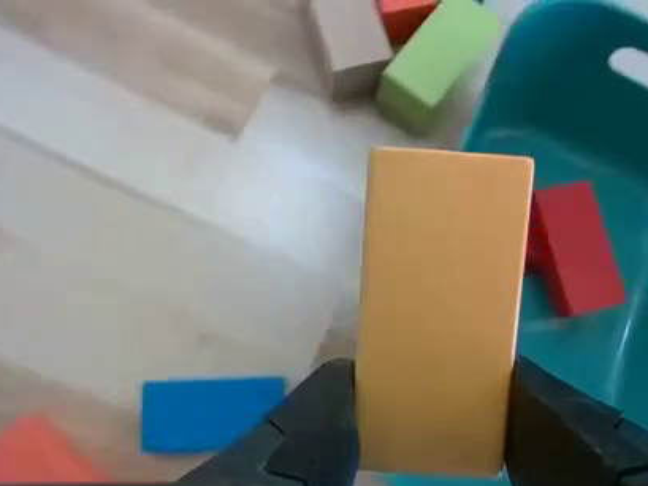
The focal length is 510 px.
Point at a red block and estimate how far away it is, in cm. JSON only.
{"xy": [572, 254], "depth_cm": 23.6}
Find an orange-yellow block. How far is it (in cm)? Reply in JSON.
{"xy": [445, 220], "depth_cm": 9.0}
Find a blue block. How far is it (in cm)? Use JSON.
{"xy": [200, 412], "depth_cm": 22.3}
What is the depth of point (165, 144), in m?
0.25
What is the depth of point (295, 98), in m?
0.26
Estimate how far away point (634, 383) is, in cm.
25.7
